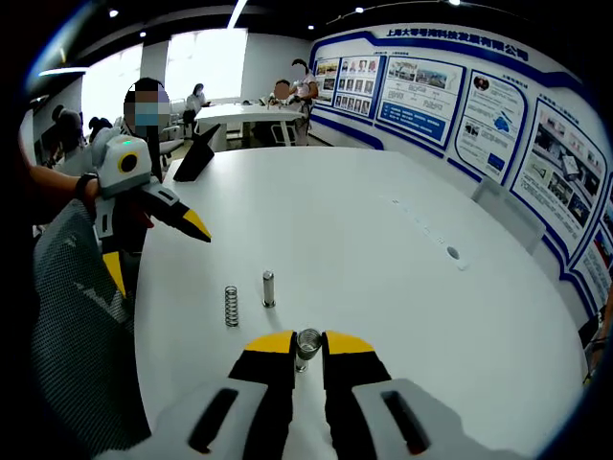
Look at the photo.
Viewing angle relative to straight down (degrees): 52
